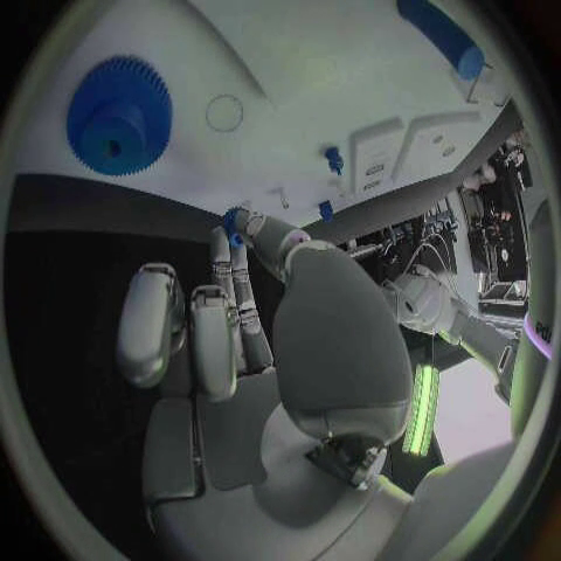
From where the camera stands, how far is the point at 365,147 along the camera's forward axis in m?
0.116

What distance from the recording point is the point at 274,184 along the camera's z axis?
0.521ft

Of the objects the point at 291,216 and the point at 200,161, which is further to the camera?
the point at 291,216

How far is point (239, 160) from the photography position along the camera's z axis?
11.3 centimetres

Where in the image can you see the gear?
(117, 116)

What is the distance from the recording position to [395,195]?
252 mm

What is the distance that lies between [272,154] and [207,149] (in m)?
0.054

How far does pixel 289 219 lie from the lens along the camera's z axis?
258 mm

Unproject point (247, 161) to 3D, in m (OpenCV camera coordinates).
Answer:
(-0.024, -0.081, 0.118)

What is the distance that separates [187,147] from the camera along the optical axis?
0.083 m

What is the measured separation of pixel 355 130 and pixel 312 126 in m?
0.043

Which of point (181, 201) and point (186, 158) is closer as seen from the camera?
point (186, 158)

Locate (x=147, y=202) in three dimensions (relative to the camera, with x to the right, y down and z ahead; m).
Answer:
(-0.120, -0.059, 0.112)

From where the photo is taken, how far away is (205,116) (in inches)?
2.68

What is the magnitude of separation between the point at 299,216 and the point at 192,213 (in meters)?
0.172

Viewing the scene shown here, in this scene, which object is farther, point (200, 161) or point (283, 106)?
point (200, 161)

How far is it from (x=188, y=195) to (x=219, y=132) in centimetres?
6.8

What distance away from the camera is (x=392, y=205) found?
0.304 m
